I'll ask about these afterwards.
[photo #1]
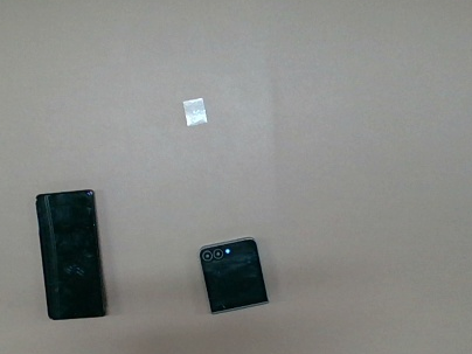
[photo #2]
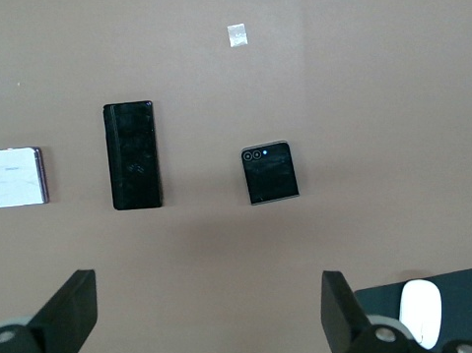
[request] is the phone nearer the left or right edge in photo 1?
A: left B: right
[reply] A
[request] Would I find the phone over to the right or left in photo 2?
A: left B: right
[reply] A
